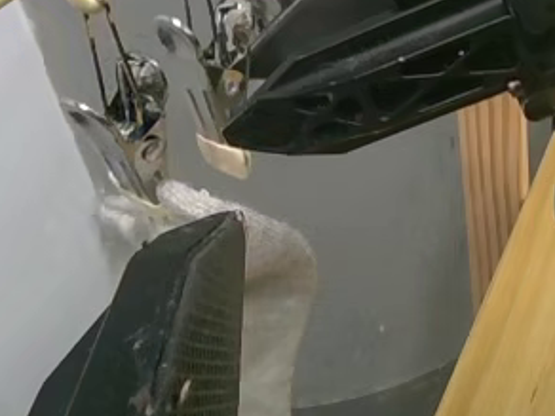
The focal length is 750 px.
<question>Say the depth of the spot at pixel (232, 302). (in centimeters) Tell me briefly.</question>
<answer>It's roughly 9.6 cm from the lens.</answer>
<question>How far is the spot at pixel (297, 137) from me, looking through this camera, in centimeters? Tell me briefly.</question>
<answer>It's 16.9 cm away.</answer>
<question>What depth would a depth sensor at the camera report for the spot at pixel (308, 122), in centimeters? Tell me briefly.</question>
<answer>16.6 cm, roughly.</answer>
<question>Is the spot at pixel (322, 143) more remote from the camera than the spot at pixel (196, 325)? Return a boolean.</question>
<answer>True</answer>
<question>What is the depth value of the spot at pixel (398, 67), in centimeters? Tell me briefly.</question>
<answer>It's 15.4 cm away.</answer>
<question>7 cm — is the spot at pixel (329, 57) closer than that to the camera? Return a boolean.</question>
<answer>False</answer>
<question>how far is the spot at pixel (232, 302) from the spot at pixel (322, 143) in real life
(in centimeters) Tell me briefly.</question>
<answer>My estimate is 7.9 cm.</answer>
